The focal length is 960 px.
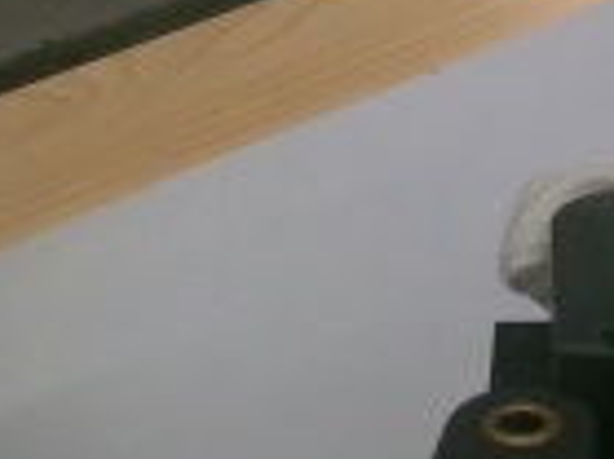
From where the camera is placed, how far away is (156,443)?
26.5cm

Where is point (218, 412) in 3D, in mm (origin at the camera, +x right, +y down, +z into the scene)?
(-21, 48, 266)

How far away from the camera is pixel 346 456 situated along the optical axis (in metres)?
0.25

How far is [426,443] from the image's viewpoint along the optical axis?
24.6 cm

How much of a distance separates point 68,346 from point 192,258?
4.1cm

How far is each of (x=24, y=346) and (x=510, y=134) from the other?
15.5cm

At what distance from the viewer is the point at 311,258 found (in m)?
0.29

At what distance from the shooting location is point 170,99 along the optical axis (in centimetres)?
37.9

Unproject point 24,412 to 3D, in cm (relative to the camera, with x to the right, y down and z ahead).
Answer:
(-7.2, 4.9, 28.0)

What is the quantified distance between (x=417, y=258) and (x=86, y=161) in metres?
0.14

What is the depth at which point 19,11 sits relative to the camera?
4.715 feet

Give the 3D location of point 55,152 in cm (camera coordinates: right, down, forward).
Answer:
(-8.6, -2.8, 37.2)

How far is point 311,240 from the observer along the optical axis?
29.6 centimetres

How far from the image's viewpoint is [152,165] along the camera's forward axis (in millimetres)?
359

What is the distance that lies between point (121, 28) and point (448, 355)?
1.19 metres

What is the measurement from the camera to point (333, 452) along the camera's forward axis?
251mm

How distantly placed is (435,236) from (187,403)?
83 millimetres
